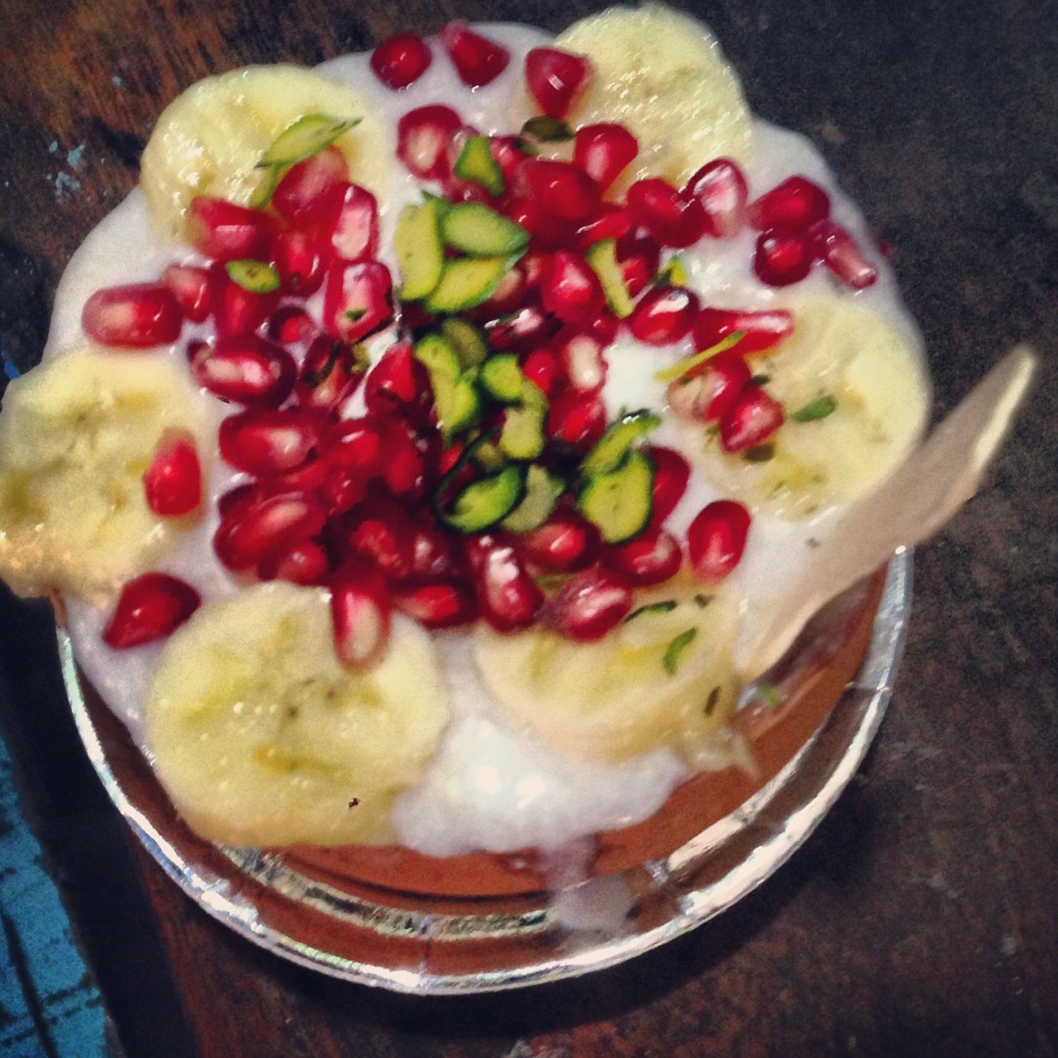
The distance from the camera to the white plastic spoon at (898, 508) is 0.143 metres.
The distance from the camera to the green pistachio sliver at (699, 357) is 0.174 metres.
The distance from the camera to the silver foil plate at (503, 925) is 0.181 metres.
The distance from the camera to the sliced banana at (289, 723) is 0.165 metres.
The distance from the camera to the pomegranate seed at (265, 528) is 0.169 metres.
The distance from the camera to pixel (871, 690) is 0.188 metres.
